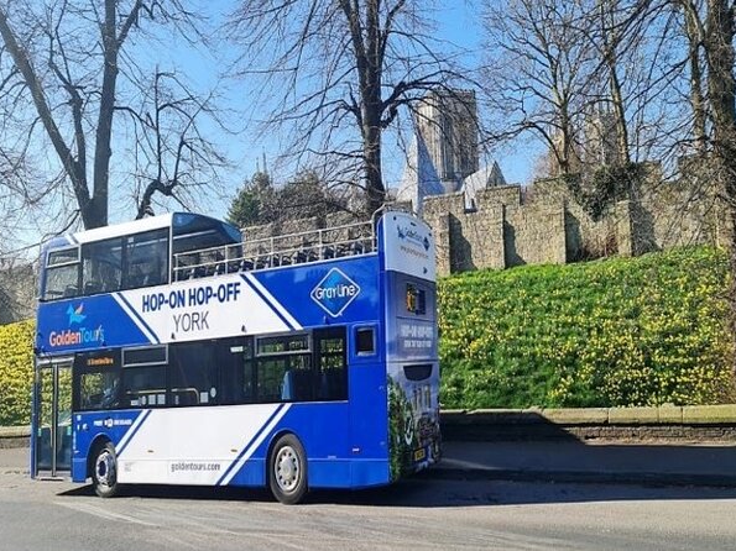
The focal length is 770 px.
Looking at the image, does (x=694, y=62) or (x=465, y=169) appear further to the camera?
(x=465, y=169)

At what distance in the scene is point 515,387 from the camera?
16.5 meters

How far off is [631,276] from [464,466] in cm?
991

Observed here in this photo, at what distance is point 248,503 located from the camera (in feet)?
37.1

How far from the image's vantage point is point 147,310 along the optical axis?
12.7 metres

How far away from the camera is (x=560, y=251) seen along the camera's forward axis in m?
24.9

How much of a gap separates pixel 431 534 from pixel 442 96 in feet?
31.9

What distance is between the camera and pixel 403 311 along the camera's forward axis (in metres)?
10.6

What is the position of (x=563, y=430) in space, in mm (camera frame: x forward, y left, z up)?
(13543, -3446, -2737)

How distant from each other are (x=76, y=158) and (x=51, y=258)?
18.3ft

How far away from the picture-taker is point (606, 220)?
79.8ft

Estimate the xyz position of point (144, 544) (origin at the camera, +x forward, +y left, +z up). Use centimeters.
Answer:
(854, 246, -296)

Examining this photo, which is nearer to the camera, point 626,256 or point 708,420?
point 708,420

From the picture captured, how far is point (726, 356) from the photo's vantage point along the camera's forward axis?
46.0 ft

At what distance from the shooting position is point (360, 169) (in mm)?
15406

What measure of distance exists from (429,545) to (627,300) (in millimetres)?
12609

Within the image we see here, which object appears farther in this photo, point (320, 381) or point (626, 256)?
point (626, 256)

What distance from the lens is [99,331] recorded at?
1333cm

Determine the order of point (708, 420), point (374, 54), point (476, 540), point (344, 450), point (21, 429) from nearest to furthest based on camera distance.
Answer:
point (476, 540)
point (344, 450)
point (708, 420)
point (374, 54)
point (21, 429)

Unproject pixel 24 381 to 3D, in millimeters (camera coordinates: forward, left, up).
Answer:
(26299, 11586, -3564)

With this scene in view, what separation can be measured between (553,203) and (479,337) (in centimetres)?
812

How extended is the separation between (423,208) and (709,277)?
43.4ft

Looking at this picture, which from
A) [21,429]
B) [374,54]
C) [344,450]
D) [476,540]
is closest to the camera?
[476,540]
